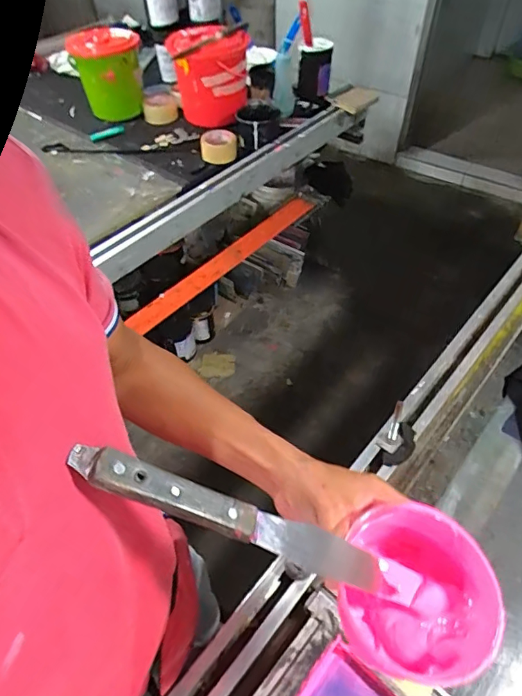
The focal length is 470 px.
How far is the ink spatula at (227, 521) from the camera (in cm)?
32.0
